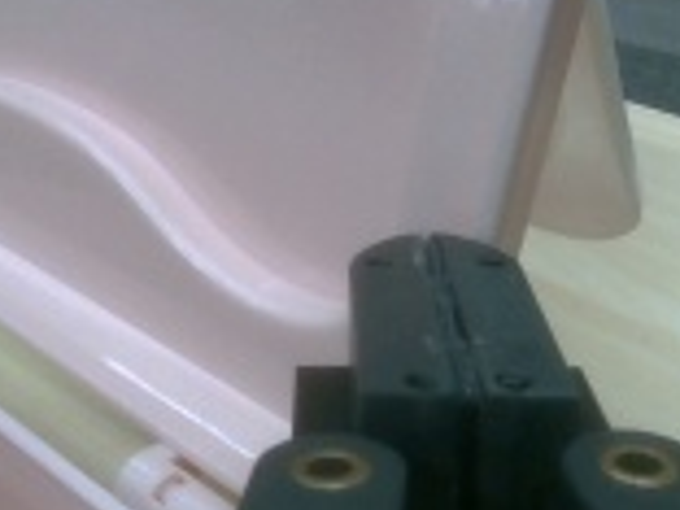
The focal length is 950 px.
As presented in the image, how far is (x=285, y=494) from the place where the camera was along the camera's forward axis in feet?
0.220

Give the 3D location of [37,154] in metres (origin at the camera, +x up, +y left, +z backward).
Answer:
(0.022, 0.065, -0.204)

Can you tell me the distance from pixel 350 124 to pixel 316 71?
0.038 ft

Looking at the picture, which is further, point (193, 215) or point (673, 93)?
point (673, 93)

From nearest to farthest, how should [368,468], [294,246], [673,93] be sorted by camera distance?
[368,468], [294,246], [673,93]

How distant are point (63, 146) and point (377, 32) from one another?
0.078 meters

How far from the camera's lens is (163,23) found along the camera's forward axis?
0.606 feet

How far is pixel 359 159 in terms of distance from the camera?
0.542 feet

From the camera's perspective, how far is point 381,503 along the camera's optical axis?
6.6cm

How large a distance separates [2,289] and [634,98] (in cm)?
140.4

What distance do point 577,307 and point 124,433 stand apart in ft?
0.530

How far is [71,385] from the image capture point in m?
0.337

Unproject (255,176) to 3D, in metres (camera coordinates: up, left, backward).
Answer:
(0.015, 0.016, -0.180)

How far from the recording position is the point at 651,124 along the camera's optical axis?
0.410 metres

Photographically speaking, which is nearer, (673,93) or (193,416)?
(193,416)

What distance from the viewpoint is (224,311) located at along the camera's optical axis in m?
0.182

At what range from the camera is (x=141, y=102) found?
0.633 feet
